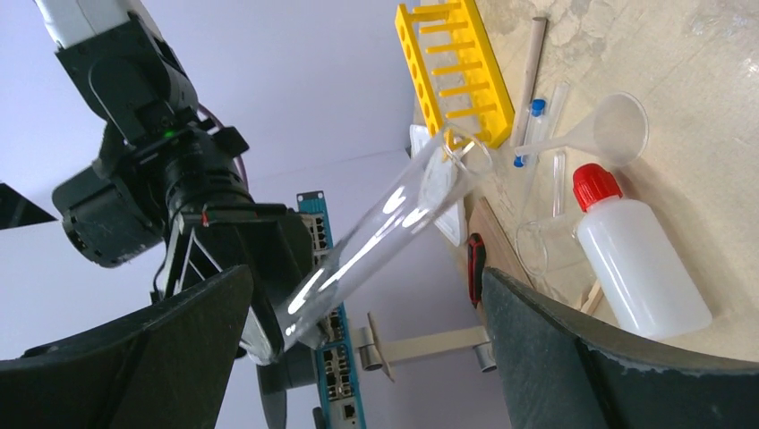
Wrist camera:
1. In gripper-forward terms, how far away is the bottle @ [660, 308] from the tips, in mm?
about 55 mm
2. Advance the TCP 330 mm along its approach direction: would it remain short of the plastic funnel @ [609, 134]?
no
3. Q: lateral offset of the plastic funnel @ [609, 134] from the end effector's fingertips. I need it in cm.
right: 21.2 cm
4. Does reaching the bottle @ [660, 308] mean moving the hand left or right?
right
